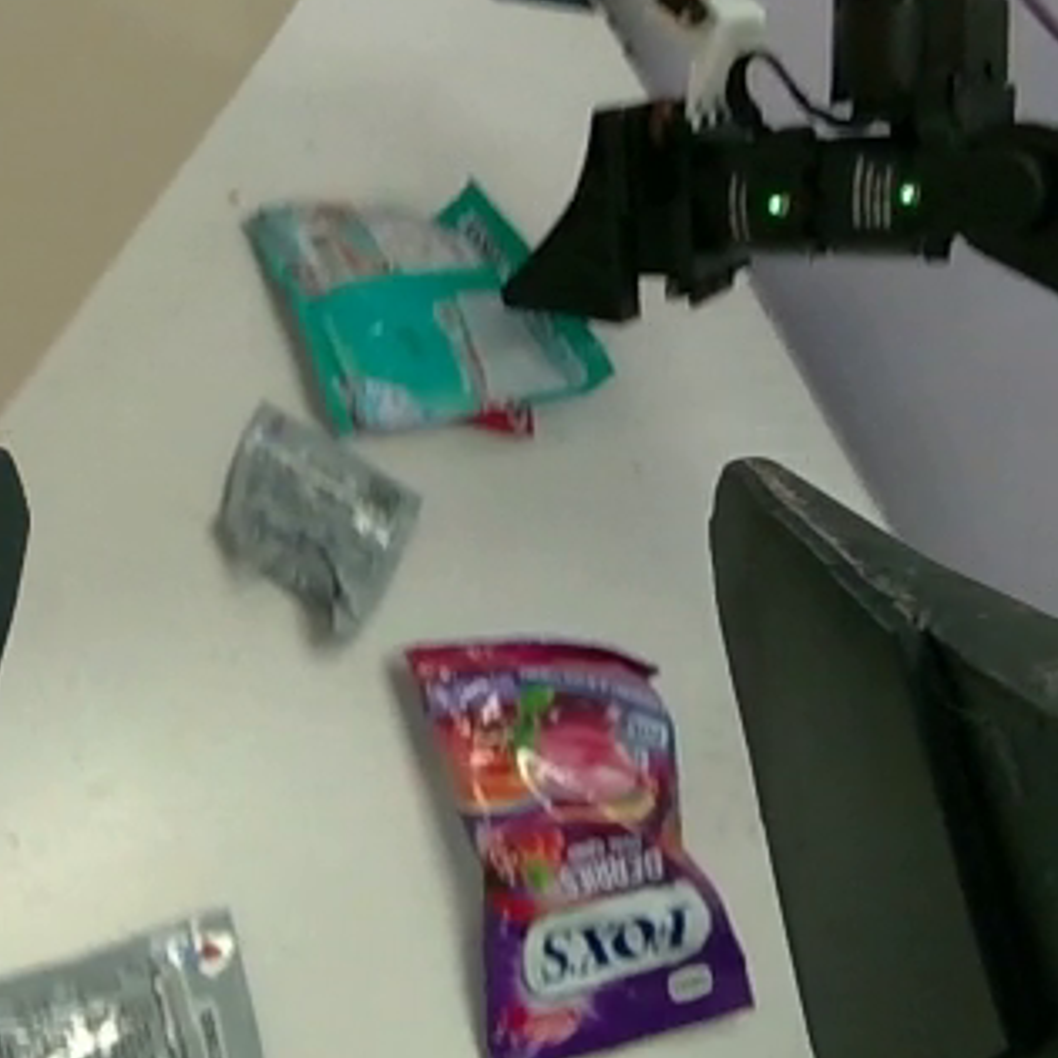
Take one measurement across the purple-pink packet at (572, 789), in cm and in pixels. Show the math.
Real span ≈ 16.3 cm
Opposite edges: (543, 643), (622, 1041)
Span in the image = √((622 - 543)² + (1041 - 643)²) = 406 px
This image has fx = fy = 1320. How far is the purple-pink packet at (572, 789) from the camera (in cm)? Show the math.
Distance = focal length · real span / span in the image = 1320 · 16.3 / 406 = 53.0 cm
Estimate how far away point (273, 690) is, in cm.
54.5
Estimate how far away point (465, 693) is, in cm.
56.0
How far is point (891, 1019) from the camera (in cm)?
9.3
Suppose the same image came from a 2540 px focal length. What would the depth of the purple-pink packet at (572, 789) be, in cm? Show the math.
Distance = focal length · real span / span in the image = 2540 · 16.3 / 406 = 102.0 cm
